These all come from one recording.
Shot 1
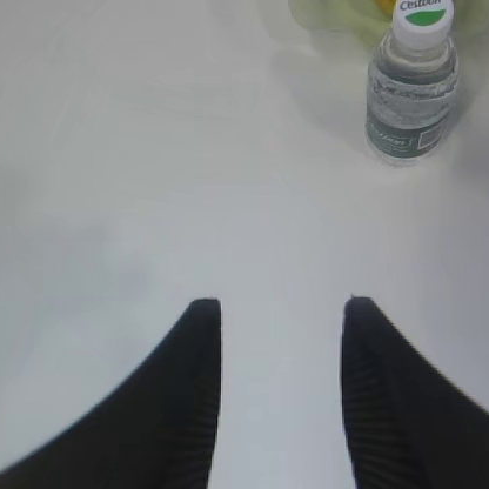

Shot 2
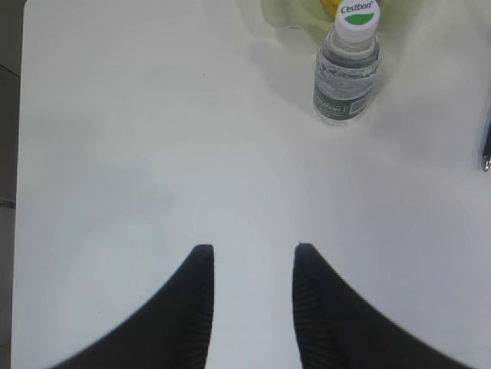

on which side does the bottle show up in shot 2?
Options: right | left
right
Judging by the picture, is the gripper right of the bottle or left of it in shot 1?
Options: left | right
left
